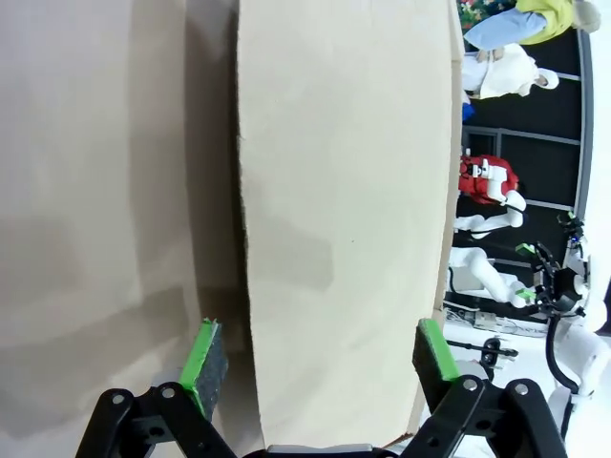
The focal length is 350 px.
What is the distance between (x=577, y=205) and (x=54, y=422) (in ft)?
16.06

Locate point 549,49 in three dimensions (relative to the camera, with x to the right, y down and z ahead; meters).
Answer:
(3.041, -2.308, 3.083)

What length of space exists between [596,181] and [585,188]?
7.03 inches

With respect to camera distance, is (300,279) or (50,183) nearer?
(50,183)

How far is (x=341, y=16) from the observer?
132 millimetres

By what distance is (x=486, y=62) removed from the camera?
229.9 centimetres

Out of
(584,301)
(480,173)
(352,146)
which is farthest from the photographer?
(480,173)

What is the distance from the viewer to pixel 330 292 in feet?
0.54

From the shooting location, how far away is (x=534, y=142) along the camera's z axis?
3654 millimetres

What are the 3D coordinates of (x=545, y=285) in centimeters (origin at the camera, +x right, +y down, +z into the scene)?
(47.2, 10.1, 56.0)

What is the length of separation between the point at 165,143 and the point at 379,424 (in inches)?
9.04

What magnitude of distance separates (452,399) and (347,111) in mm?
121

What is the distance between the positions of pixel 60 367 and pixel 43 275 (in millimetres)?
35

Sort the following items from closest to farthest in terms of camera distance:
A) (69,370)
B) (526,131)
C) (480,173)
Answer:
(69,370) → (480,173) → (526,131)

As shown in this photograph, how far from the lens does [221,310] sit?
181 mm

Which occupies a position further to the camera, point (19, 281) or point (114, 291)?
point (114, 291)

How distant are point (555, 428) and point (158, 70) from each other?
0.18 m

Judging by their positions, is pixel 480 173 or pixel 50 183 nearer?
pixel 50 183

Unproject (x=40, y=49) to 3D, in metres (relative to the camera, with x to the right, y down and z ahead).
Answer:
(-0.084, -0.059, 0.074)

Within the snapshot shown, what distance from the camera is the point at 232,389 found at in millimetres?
198

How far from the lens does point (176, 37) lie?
0.407ft

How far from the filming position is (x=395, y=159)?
0.17 metres

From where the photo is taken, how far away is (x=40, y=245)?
0.09 metres
